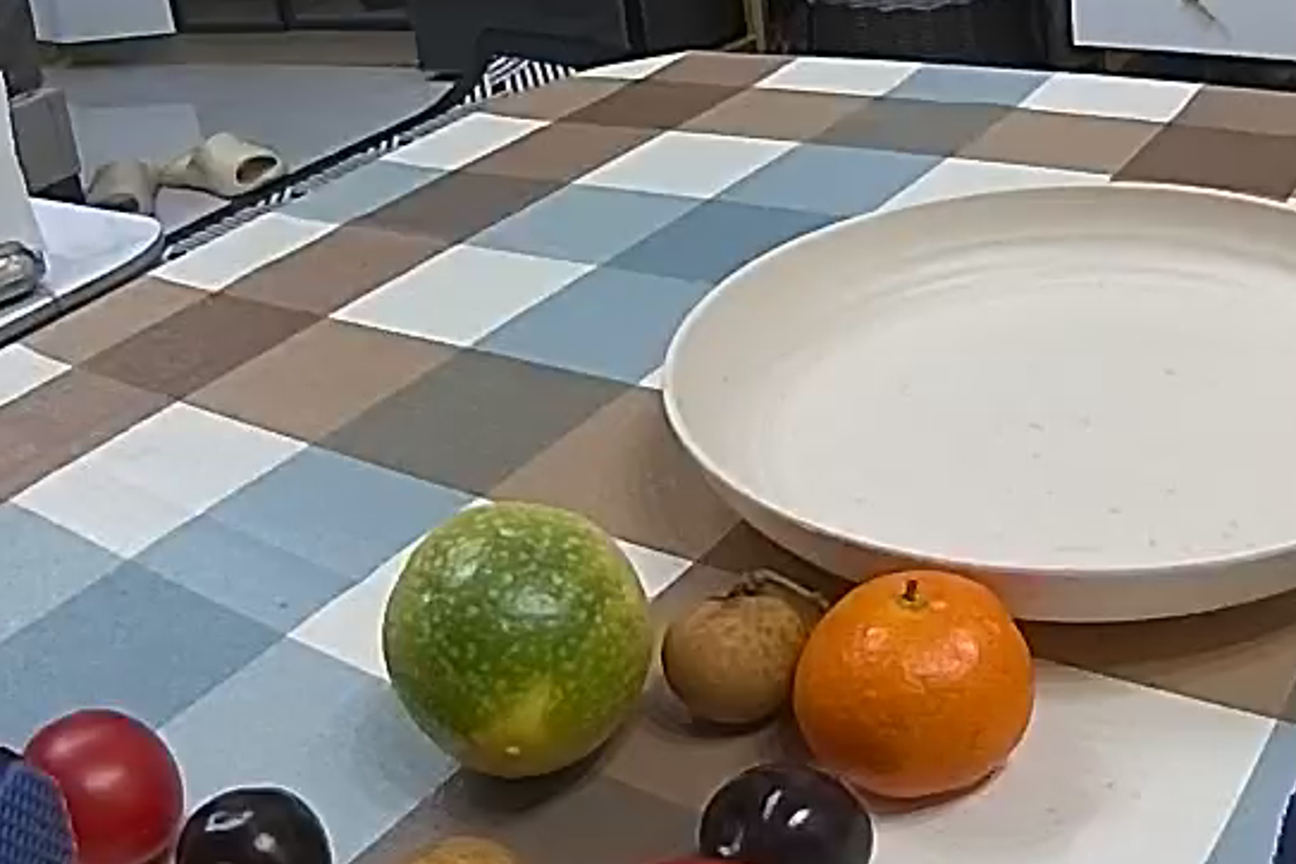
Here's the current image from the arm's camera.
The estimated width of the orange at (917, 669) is 39 millimeters.
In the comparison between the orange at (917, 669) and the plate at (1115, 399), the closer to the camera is the orange.
